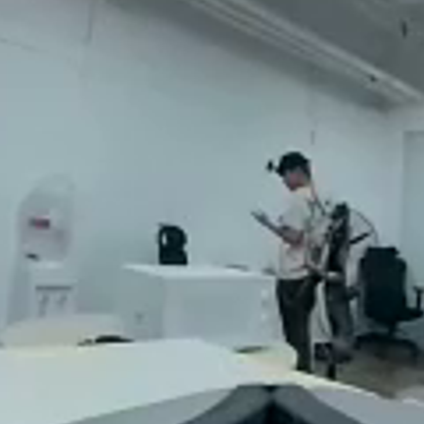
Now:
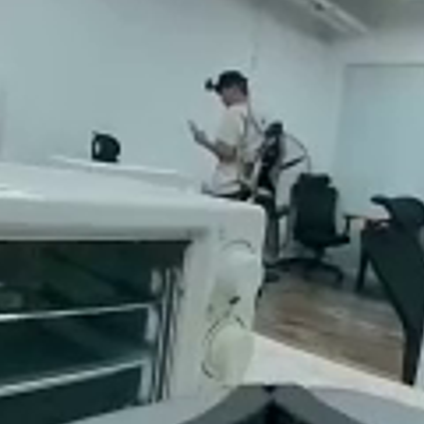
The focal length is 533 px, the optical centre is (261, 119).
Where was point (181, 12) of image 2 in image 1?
[238, 96]
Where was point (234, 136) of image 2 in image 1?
[300, 219]
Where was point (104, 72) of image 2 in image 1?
[166, 162]
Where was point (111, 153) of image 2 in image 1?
[179, 247]
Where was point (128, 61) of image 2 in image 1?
[189, 150]
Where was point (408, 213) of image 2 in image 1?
out of view
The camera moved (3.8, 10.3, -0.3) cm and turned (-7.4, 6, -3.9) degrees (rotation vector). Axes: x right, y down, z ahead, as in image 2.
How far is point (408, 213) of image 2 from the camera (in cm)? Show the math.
Same point in image 1: out of view, so can't triangulate
Estimated depth ≈ 206.4 cm
